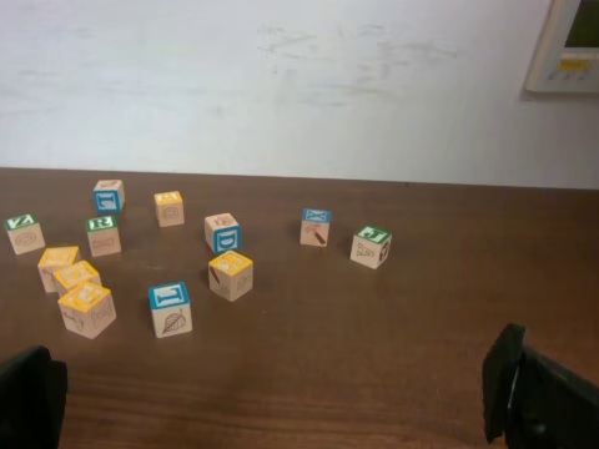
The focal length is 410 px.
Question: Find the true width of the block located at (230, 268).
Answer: 4.0 cm

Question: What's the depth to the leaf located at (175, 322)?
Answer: 33.1 cm

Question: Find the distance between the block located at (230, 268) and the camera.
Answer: 36.4 cm

